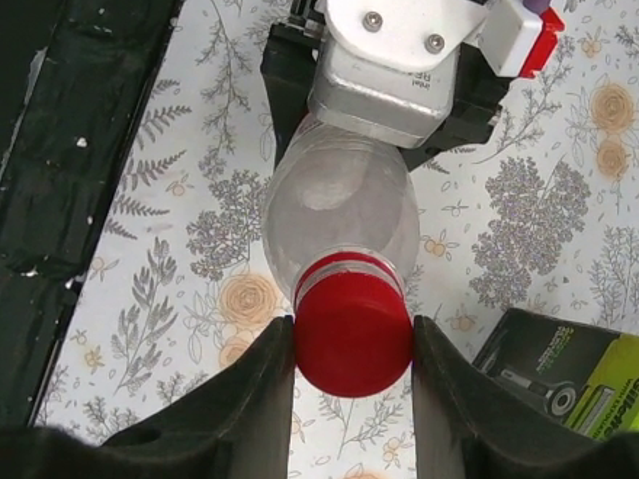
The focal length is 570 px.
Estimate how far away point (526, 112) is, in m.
0.45
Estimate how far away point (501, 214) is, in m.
0.44
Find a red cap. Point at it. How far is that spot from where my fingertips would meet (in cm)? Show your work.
Where the fingertips would meet: at (355, 331), depth ~ 14.9 cm
Red cap: at (350, 334), depth ~ 13.7 cm
Ahead = object depth - fingertip depth = 13.7 - 14.9 = -1.2 cm
Right of the fingertips ~ -0.1 cm
Down from the fingertips ~ -0.1 cm
Distance = sqrt(ahead**2 + right**2 + down**2) = sqrt((-1.2)**2 + (-0.1)**2 + (-0.1)**2) = 1.2 cm
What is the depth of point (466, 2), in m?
0.18
